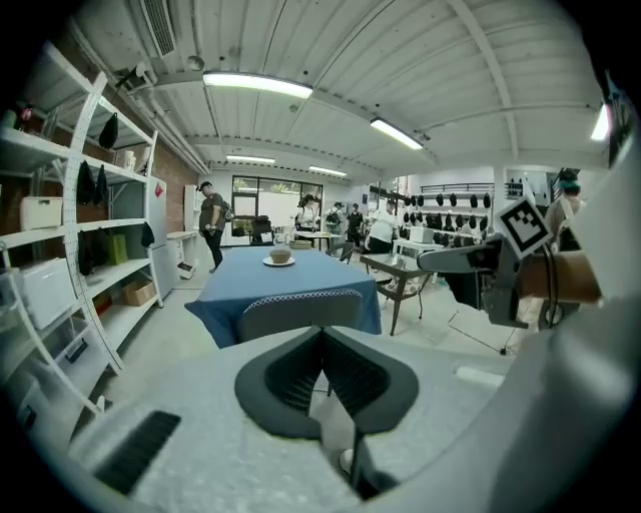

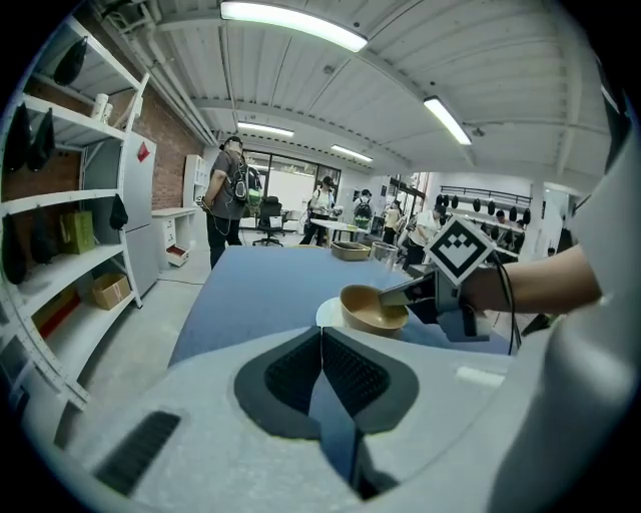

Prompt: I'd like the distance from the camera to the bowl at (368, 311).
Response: 0.262 metres or so.

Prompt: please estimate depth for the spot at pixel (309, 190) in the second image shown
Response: Estimated at 5.101 metres.

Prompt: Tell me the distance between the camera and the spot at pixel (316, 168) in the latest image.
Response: Its depth is about 4.880 metres.

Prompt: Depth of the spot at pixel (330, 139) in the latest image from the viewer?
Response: Maybe 3.556 metres.

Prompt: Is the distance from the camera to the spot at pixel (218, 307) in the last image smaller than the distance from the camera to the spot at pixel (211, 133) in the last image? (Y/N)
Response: Y

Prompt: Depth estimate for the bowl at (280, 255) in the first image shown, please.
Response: Somewhere near 0.688 metres.

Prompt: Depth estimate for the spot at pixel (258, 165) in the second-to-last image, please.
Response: Around 4.597 metres.

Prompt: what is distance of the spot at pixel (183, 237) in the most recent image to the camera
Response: Looks like 2.072 metres.

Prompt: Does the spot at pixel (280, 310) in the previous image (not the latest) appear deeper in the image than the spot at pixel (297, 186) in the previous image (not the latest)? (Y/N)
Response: N

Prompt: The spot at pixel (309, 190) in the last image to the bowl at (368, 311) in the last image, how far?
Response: Close to 5.417 metres.

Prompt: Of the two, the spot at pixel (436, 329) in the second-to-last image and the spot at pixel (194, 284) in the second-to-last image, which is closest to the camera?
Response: Going with the spot at pixel (436, 329) in the second-to-last image.

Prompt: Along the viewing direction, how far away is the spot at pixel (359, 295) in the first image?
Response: Roughly 0.424 metres from the viewpoint.

